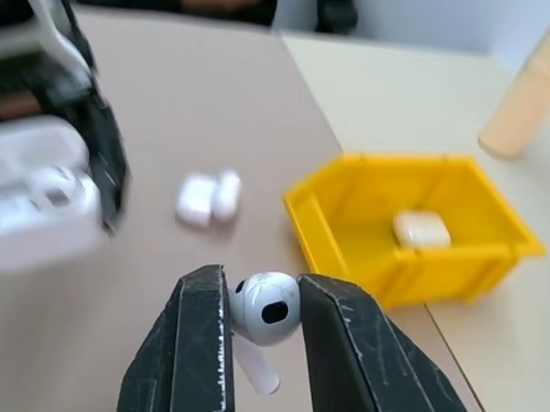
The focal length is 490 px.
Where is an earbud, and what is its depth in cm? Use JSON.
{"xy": [266, 300], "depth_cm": 9.5}
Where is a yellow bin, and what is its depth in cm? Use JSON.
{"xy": [343, 209], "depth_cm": 42.7}
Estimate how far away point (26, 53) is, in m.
0.20
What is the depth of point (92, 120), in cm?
22.3
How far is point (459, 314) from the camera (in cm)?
41.5
